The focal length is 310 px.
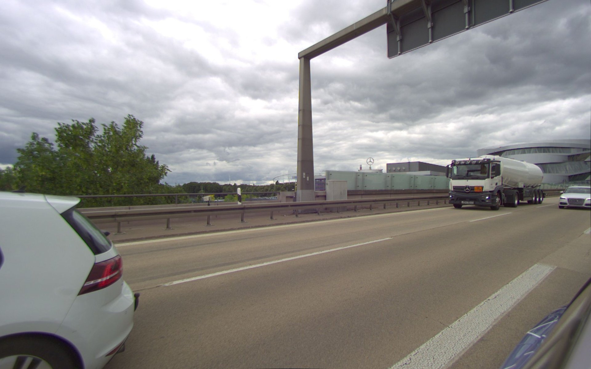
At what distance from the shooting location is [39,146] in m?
15.8

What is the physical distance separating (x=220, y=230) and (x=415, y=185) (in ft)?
53.7

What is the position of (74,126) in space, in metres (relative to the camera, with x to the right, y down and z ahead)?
(-7.63, -1.85, 10.72)

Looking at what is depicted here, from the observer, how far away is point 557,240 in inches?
313

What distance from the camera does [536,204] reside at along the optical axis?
21.5 meters

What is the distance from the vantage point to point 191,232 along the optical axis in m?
8.83

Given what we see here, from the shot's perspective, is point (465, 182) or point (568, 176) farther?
point (568, 176)

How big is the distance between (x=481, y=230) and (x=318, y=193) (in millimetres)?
7076

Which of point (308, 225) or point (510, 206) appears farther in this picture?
point (510, 206)

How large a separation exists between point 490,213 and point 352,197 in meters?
6.60

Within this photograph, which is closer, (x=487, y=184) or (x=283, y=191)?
(x=283, y=191)

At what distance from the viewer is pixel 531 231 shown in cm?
964

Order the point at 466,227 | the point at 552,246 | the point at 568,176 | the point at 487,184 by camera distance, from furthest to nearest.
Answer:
the point at 568,176, the point at 487,184, the point at 466,227, the point at 552,246

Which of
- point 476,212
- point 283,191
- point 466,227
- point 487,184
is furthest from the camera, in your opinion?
point 487,184

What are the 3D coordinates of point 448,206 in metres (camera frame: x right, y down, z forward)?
(9.79, 1.53, 19.03)

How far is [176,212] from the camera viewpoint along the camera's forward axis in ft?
30.3

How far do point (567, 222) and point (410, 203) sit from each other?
7940 millimetres

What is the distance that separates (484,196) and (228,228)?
15.1 metres

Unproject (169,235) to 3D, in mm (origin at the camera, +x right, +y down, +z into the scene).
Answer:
(-3400, 1452, 8509)

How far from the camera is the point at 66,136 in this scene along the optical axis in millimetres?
10362

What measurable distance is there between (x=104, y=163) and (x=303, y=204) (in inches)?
299

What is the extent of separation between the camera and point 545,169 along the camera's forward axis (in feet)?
84.6

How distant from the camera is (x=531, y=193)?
72.5ft
